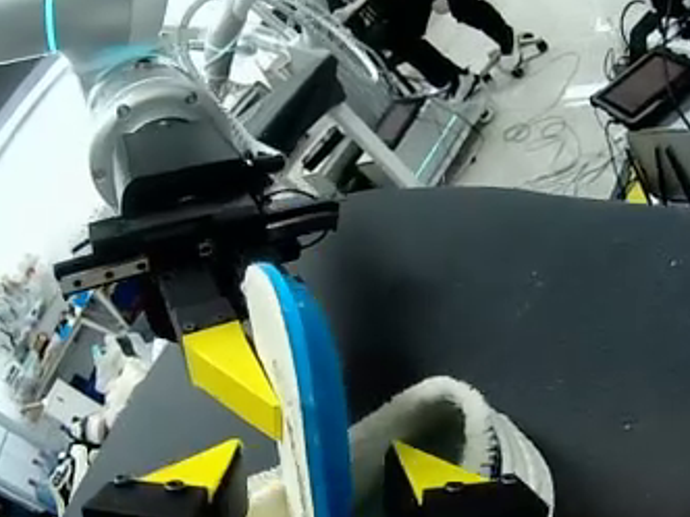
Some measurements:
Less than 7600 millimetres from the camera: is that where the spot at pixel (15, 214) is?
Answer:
yes
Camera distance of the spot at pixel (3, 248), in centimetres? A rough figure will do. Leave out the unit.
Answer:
348
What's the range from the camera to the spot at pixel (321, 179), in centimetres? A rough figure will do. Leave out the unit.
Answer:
212
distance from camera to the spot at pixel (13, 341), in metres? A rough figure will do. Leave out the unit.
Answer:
3.61
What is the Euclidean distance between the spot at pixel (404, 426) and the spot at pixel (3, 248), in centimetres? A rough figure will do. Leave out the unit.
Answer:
483
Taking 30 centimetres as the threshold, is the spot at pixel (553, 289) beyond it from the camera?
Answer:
no
